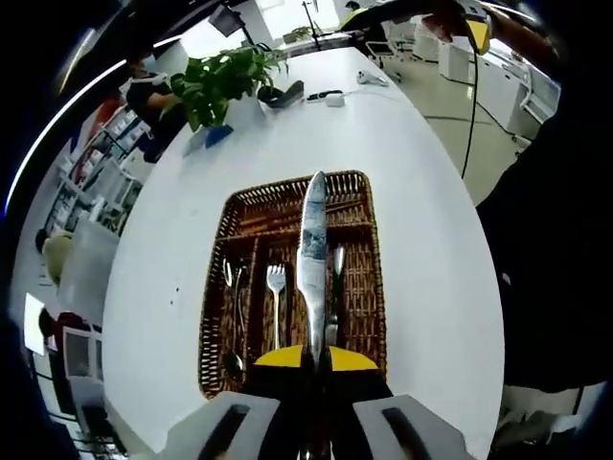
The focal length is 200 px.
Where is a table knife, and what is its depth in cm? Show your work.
Pixel: (311, 248)
Endpoints: (296, 271), (325, 271)
Apparent span = 325 - 296 = 29 px
Physical span ≈ 1.9 cm
Depth = focal length * physical span / apparent span = 200 * 1.9 / 29 = 13.1 cm
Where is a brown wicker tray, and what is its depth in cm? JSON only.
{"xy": [262, 243], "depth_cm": 30.0}
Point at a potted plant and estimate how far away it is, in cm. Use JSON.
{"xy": [205, 101], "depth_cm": 39.5}
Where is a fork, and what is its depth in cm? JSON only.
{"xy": [275, 273], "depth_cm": 28.8}
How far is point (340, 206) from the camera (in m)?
0.324
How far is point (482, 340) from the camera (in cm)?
19.3
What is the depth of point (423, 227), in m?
0.284
